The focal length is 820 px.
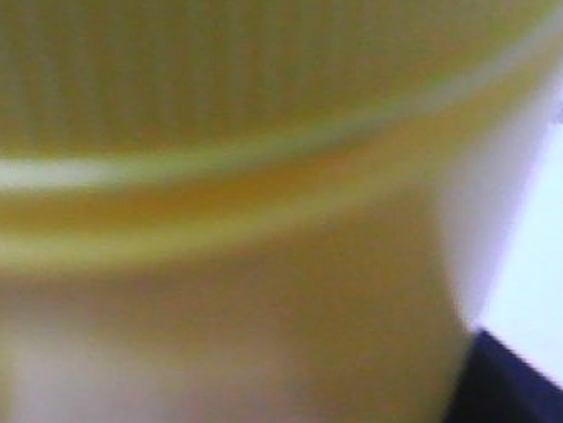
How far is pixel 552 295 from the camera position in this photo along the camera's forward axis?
224 millimetres

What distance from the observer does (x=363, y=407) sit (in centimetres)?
5.3

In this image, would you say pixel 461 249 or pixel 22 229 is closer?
pixel 22 229

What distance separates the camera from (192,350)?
1.72 inches

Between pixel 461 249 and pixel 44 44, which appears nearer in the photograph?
pixel 44 44

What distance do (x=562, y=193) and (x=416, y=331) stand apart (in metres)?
0.200

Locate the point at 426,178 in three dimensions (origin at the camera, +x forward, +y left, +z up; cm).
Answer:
(6.2, -1.0, 0.3)

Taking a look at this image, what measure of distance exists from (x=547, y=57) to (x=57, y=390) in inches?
2.67

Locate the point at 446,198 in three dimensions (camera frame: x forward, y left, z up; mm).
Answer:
(67, -13, 1)

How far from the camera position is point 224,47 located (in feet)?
0.133

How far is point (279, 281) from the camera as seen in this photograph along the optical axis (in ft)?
0.148

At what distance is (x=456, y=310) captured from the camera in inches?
2.60

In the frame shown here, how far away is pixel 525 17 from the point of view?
7.9 centimetres

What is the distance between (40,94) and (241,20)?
1.1 centimetres

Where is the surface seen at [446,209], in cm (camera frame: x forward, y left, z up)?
(6.7, -1.3, 0.0)

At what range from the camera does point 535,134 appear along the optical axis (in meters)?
0.096

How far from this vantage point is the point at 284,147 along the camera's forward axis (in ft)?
0.152

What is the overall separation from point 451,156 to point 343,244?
0.89 inches

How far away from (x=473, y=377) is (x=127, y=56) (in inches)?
1.27
